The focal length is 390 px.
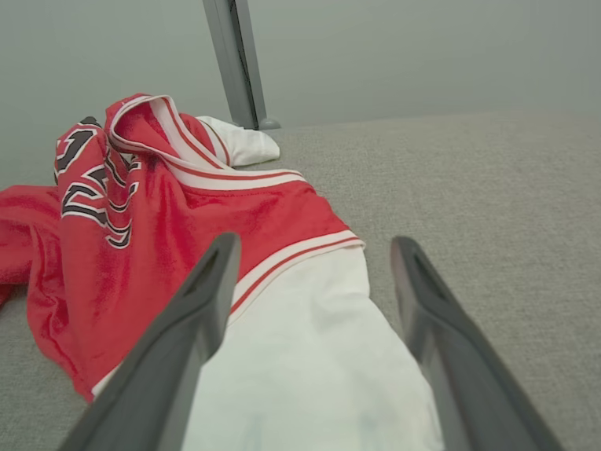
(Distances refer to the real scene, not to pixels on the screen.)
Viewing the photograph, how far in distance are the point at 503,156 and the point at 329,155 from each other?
5.74 inches

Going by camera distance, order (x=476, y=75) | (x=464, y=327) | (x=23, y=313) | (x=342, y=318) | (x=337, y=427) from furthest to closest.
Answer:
1. (x=476, y=75)
2. (x=23, y=313)
3. (x=342, y=318)
4. (x=337, y=427)
5. (x=464, y=327)

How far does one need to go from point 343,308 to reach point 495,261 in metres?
0.10

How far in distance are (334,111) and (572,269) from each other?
522 mm

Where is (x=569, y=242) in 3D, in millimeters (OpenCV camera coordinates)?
(168, 11, 229)

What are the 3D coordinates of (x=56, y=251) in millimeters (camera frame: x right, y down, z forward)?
(-144, 15, 231)

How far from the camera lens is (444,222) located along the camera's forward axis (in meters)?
0.25

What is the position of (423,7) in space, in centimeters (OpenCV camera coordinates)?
(18.3, -32.6, 55.9)

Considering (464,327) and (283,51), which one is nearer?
(464,327)

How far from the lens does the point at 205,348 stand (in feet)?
0.27

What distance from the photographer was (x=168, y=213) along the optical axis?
0.26 m

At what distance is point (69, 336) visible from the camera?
7.64 inches

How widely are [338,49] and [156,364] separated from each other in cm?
62.3

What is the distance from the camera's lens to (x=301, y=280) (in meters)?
0.21

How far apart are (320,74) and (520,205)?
17.99 inches

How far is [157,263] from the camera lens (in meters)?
0.22

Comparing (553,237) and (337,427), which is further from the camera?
(553,237)

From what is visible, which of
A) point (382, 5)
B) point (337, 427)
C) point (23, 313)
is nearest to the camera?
point (337, 427)

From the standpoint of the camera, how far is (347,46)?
60.2 cm

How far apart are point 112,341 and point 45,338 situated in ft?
0.14

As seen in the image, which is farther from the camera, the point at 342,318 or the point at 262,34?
the point at 262,34

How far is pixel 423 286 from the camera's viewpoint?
88 millimetres

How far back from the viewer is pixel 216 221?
244 millimetres
